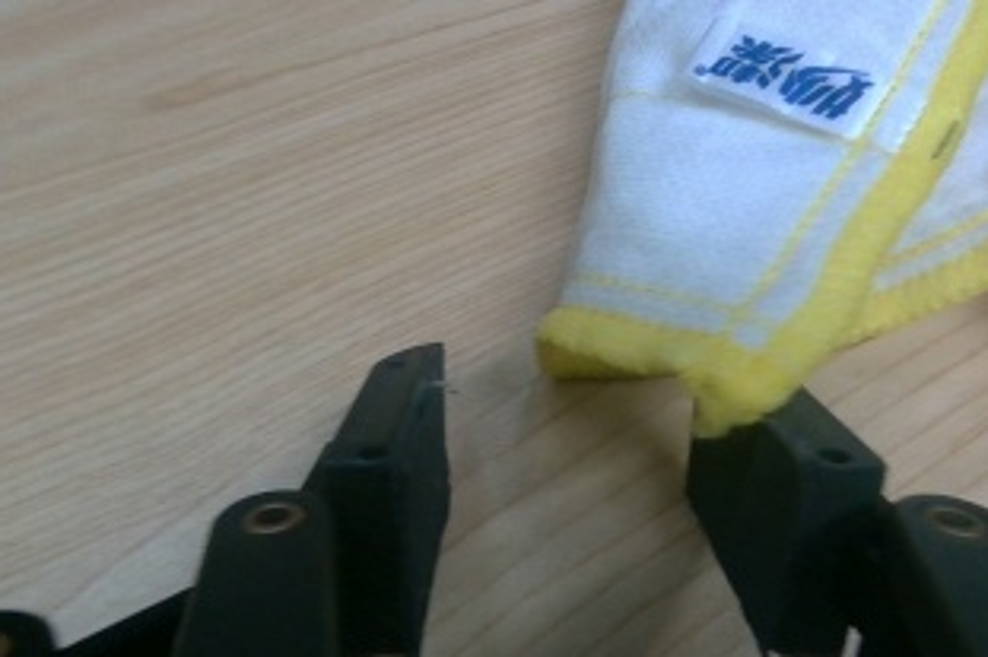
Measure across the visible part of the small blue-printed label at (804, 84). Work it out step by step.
Physical size ≈ 2.3 cm
Opposite edges: (700, 48), (871, 107)
Size in pixels = √((871 - 700)² + (107 - 48)²) = 181 px
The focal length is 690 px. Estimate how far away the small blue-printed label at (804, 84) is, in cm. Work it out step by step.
Depth = focal length · physical size / size in pixels = 690 · 2.3 / 181 = 8.8 cm
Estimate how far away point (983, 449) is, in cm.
11.1
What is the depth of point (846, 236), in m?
0.08
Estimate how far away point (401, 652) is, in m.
0.07
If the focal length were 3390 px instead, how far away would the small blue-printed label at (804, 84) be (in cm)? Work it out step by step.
Depth = focal length · physical size / size in pixels = 3390 · 2.3 / 181 = 43.1 cm
